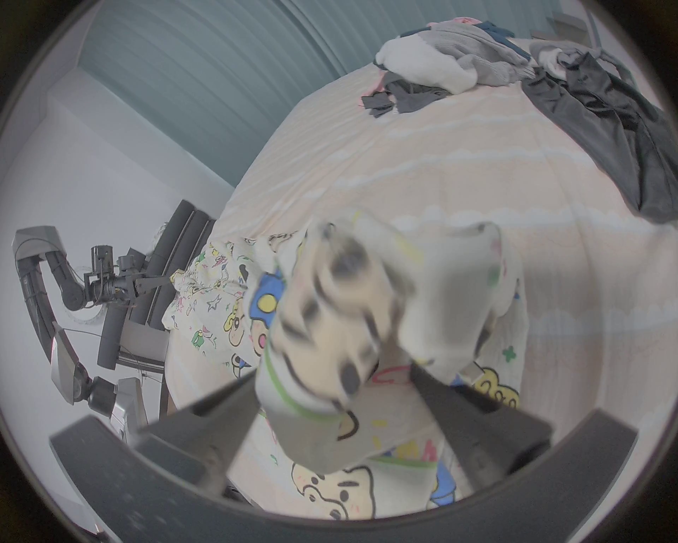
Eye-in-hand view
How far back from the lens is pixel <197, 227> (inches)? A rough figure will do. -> Looks like 61 inches.
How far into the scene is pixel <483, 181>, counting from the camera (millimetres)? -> Somewhere near 120 millimetres.
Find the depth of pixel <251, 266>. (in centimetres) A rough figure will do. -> Depth: 18 centimetres.
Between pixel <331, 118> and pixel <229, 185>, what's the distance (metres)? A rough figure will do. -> Looks like 2.03 metres.
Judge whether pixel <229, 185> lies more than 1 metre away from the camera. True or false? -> True.
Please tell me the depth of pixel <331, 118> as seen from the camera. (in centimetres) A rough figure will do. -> The depth is 37 centimetres.
